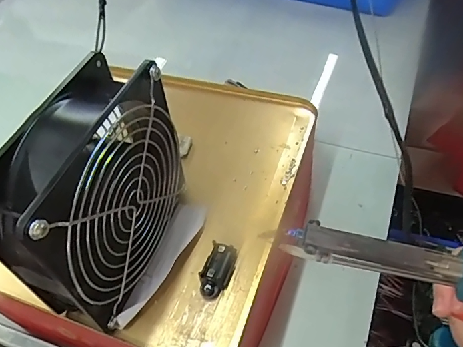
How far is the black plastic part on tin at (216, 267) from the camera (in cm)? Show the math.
Opposite edges: (229, 244), (206, 299)
Actual span ≈ 3.9 cm
Apparent span = √((229 - 206)² + (299 - 244)²) = 60 px
Focal length ≈ 410 px
Depth = focal length · actual span / apparent span = 410 · 3.9 / 60 = 26.6 cm
